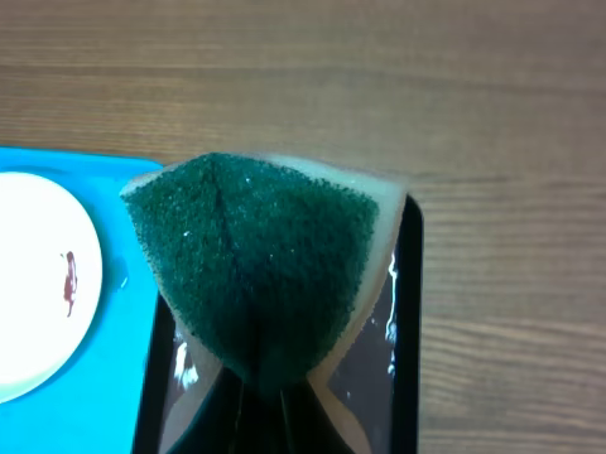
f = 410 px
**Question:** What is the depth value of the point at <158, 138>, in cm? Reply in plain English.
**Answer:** The estimated depth of the point at <158, 138> from the camera is 36.0 cm.

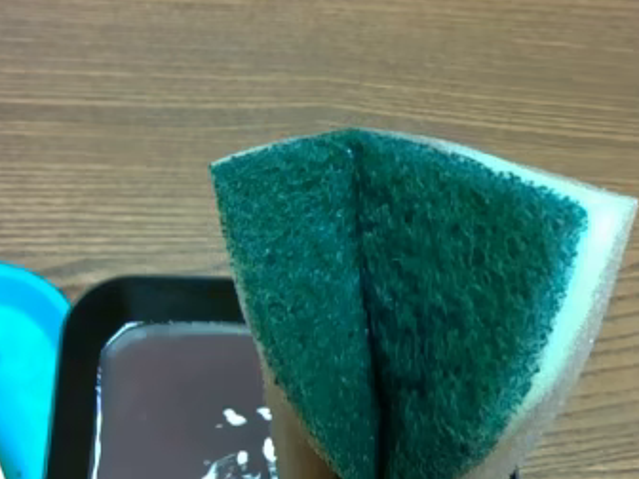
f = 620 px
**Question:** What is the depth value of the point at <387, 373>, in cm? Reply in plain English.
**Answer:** The estimated depth of the point at <387, 373> from the camera is 7.9 cm.

